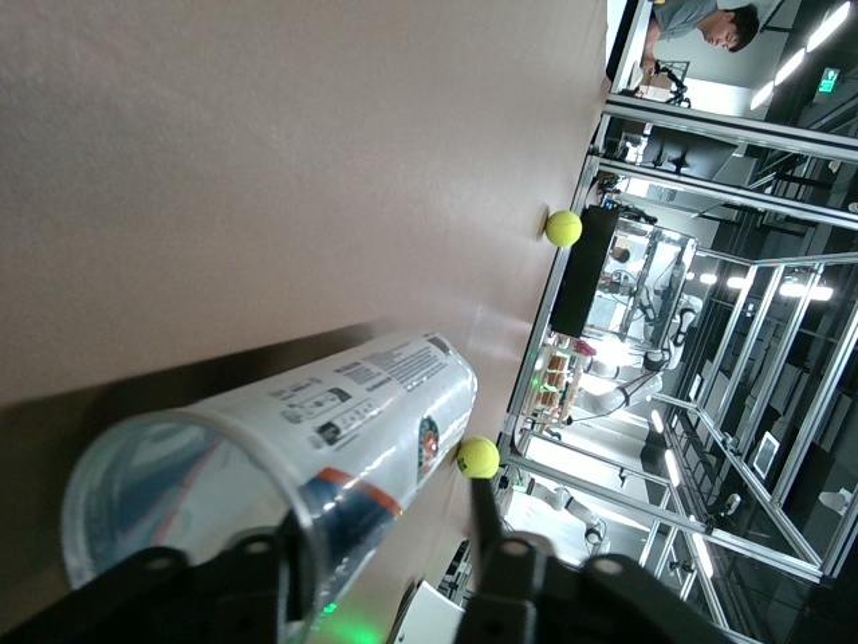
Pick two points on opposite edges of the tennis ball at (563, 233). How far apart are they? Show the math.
True span ~ 6.5 cm
Endpoints: (563, 211), (563, 246)
Span in the image = 246 - 211 = 35 px
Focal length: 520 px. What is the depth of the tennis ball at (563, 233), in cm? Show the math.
Depth = focal length * true span / span in the image = 520 * 6.5 / 35 = 96.6 cm
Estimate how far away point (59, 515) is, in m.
0.140
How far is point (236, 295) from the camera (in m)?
0.182
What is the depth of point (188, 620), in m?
0.105
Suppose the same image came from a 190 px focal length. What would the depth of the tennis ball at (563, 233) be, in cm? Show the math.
Depth = focal length * true span / span in the image = 190 * 6.5 / 35 = 35.3 cm
